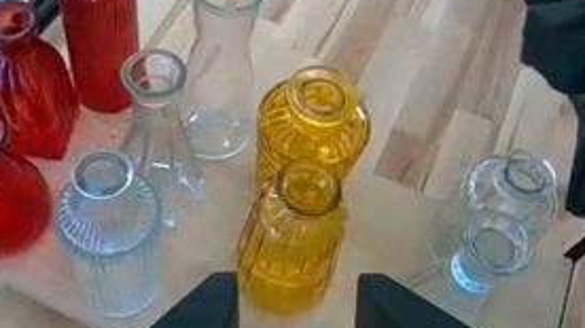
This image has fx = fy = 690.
Sweeping your gaze up the frame from its lower edge, which would you notice first, the stray amber vase @ <297, 214> or the small amber vase @ <312, 115>?
the stray amber vase
If each object's y is its pixel distance from the top edge of the image, which is farther from zero, the small amber vase @ <312, 115> or the stray amber vase @ <297, 214>?
the stray amber vase
